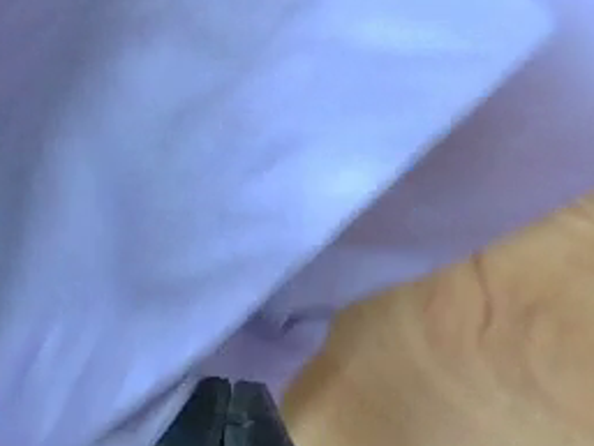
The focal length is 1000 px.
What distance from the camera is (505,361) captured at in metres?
0.197

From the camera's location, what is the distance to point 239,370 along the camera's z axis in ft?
0.620

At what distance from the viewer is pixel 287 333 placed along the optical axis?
0.631 ft

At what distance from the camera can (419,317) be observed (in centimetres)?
19.9

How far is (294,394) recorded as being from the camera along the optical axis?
199mm

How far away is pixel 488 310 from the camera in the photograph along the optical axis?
0.651 feet

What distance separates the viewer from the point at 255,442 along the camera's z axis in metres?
0.114

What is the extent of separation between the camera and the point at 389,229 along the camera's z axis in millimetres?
181

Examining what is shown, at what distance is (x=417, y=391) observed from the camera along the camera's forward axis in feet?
0.649
